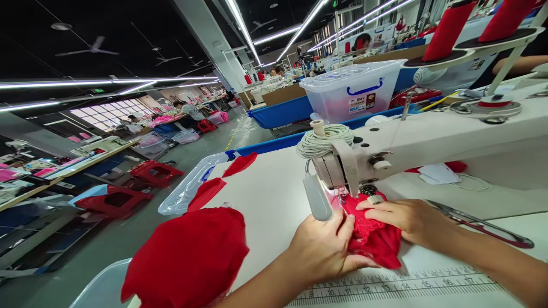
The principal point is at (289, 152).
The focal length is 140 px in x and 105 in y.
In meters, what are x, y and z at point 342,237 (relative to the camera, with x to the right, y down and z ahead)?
(0.085, 0.181, 0.219)

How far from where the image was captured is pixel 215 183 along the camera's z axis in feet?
1.695

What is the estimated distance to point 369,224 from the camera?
227 millimetres

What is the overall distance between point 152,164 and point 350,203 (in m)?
3.063

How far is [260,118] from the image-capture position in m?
1.574

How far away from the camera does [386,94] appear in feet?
2.333

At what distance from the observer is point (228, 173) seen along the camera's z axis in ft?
1.806

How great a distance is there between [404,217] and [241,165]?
0.528 meters

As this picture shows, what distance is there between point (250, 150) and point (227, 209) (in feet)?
1.479

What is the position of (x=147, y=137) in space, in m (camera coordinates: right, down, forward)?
(-5.229, -0.738, 5.012)

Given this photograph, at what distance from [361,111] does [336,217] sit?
767 mm

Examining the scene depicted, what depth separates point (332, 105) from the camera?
737 millimetres

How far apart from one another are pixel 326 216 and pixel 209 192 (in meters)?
0.460

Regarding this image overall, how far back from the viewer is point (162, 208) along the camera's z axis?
2.251ft

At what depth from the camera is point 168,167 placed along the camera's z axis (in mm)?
2586

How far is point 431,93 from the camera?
1469 millimetres

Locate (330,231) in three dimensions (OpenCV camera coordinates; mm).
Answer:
(66, 169, 221)
